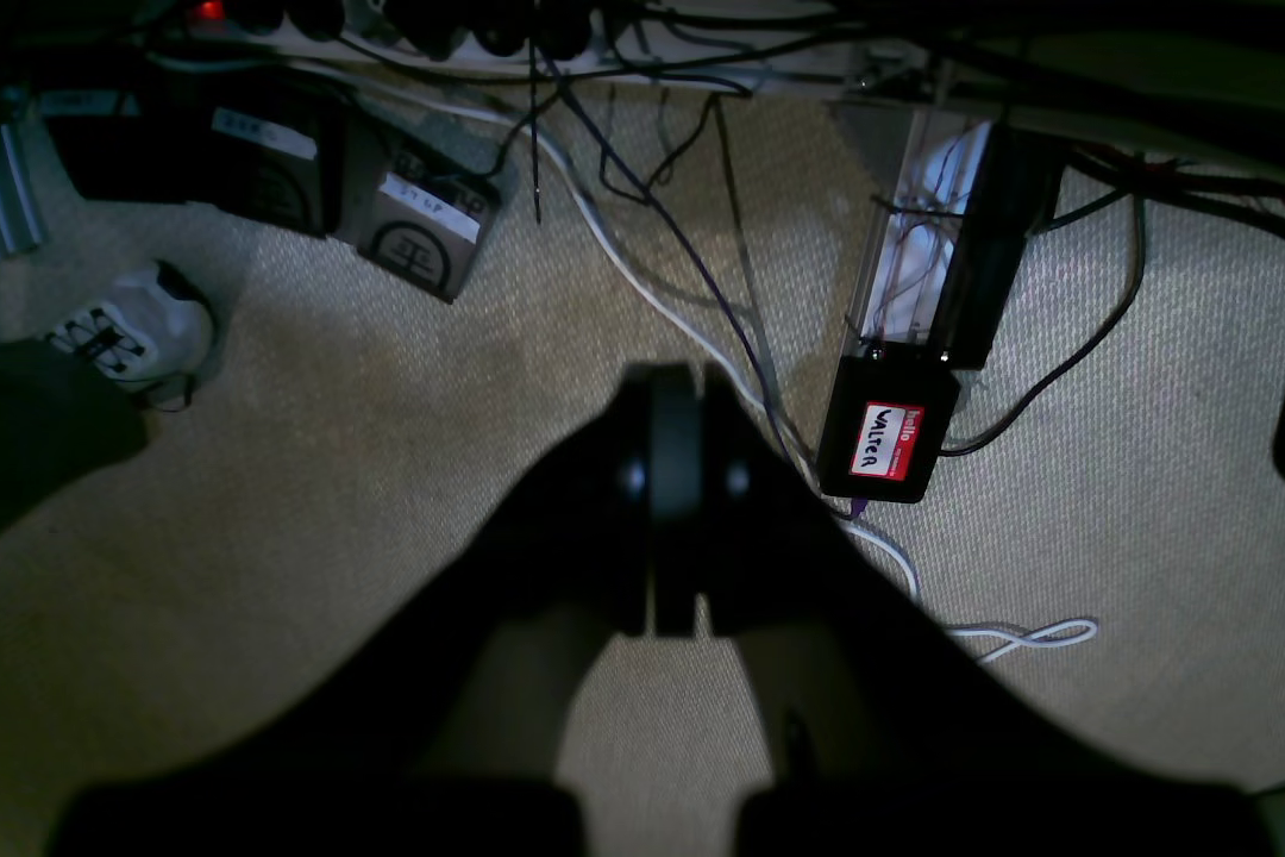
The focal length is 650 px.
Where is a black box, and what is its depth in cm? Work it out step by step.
Location: (885, 431)
Opposite edges: (827, 410), (943, 439)
Size in the image = √((943 - 827)² + (439 - 410)²) = 120 px
Physical size ≈ 8.7 cm
Distance = focal length · physical size / size in the image = 650 · 8.7 / 120 = 47.1 cm
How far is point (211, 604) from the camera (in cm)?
68.2
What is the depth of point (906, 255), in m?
0.420
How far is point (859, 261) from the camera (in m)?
0.455
